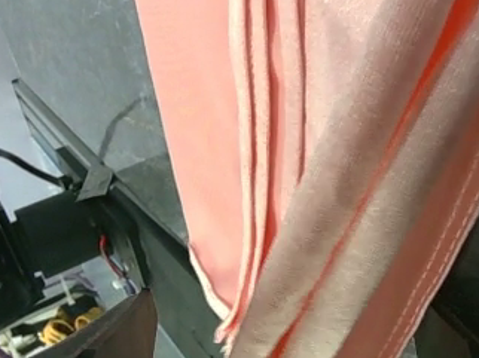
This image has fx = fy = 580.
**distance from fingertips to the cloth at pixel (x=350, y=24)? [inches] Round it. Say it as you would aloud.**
Three inches

